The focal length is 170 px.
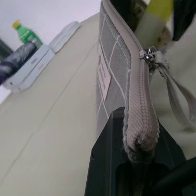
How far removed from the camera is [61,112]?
11.81 inches

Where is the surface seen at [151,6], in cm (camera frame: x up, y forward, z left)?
(8.0, 14.4, -4.6)

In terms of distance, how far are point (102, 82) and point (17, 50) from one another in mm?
529

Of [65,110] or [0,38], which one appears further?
[0,38]

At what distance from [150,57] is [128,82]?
0.021 metres

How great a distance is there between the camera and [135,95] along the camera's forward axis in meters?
0.071

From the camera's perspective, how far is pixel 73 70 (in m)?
0.407

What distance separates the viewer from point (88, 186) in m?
0.056

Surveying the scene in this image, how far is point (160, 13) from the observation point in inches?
5.48

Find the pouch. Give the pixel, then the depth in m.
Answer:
(114, 75), 0.122 m

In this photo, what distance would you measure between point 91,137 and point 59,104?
0.483ft

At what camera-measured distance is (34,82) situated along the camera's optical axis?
549 mm

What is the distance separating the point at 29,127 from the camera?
1.116ft

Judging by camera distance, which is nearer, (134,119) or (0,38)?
(134,119)

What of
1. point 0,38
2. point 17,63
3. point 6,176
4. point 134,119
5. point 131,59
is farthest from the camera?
point 0,38

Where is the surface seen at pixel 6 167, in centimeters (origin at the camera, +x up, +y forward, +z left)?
(-11.2, 28.5, 14.5)

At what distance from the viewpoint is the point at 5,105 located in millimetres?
564

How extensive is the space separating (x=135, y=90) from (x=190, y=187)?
1.62 inches
